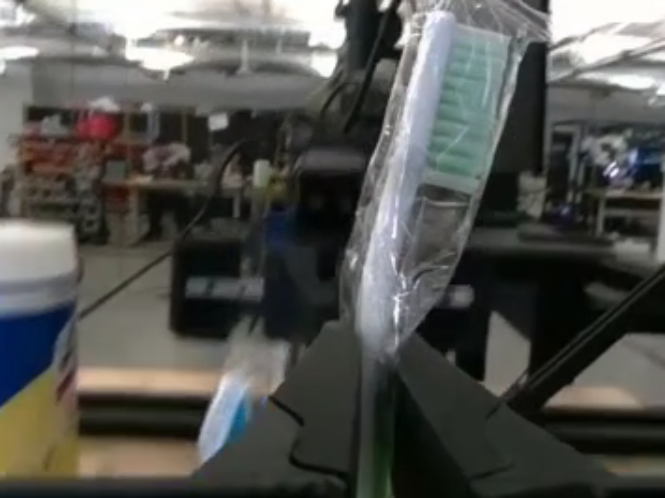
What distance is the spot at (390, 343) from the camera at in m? Roughly 0.1 m
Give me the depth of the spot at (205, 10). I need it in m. Roughly 4.8 m
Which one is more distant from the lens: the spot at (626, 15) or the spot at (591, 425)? The spot at (626, 15)
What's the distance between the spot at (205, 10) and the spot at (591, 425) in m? Roughly 4.9 m
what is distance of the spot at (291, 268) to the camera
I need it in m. Roughly 0.3 m
